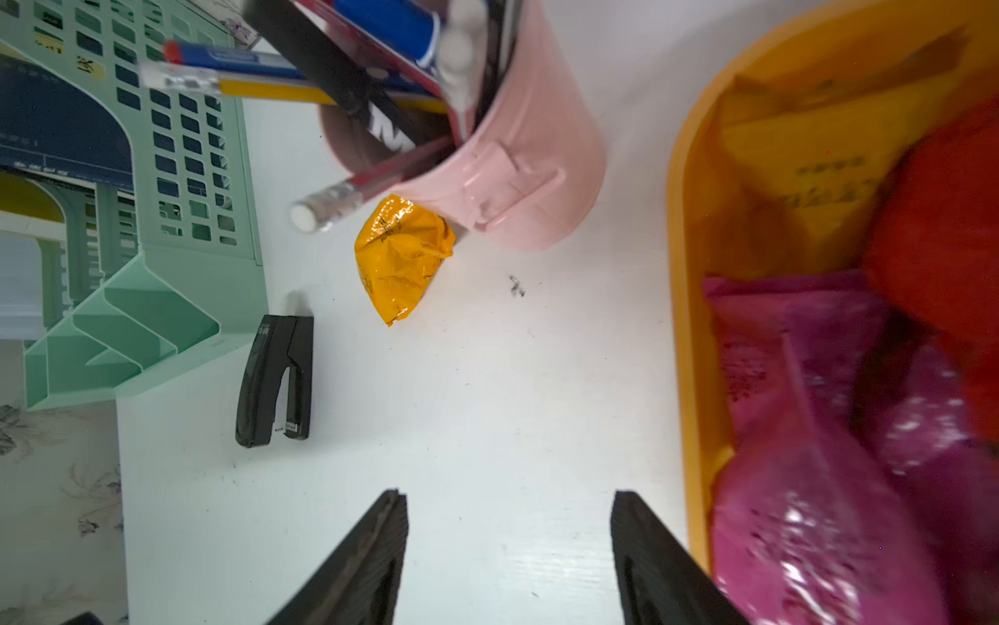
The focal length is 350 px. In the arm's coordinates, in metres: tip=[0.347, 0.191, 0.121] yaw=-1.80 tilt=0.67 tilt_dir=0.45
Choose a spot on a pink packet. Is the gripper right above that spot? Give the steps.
Pink packet: pixel (820, 552)
Where the gripper would land: (593, 415)
Offset right in the picture ~ 0.080 m
Offset up in the picture ~ -0.013 m
Picture right, in the arm's axes = (cos(yaw), sin(yaw)) = (cos(-1.80), sin(-1.80)) = (-0.227, -0.974)
Picture up, in the arm's axes = (-sin(yaw), cos(yaw)) = (0.974, -0.227)
Move = offset right * picture right + offset up * picture up = 0.080 * (-0.227, -0.974) + (-0.013) * (0.974, -0.227) = (-0.031, -0.075) m
Goal = tip + move = (0.347, 0.191) + (-0.031, -0.075) = (0.316, 0.116) m
Distance to move = sqrt((-0.031)**2 + (-0.075)**2) = 0.081 m
Lined up (within 0.02 m)? 0.081 >= 0.02, so no
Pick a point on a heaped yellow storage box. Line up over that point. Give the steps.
Heaped yellow storage box: pixel (858, 46)
Where the gripper would land: (593, 415)
Offset right in the picture ~ 0.096 m
Offset up in the picture ~ 0.131 m
Picture right, in the arm's axes = (cos(yaw), sin(yaw)) = (cos(-1.80), sin(-1.80)) = (-0.227, -0.974)
Picture up, in the arm's axes = (-sin(yaw), cos(yaw)) = (0.974, -0.227)
Move = offset right * picture right + offset up * picture up = 0.096 * (-0.227, -0.974) + 0.131 * (0.974, -0.227) = (0.106, -0.123) m
Goal = tip + move = (0.347, 0.191) + (0.106, -0.123) = (0.453, 0.068) m
Distance to move = sqrt(0.106**2 + (-0.123)**2) = 0.162 m
Lined up already (within 0.02 m)? 0.162 >= 0.02, so no
